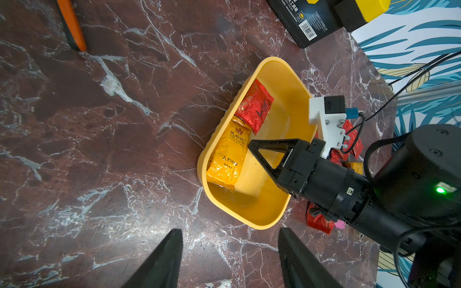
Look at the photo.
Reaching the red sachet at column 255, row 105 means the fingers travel four centimetres to the right, two centimetres up and twenty-two centimetres forward.
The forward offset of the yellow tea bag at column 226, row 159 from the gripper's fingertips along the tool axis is fourteen centimetres.
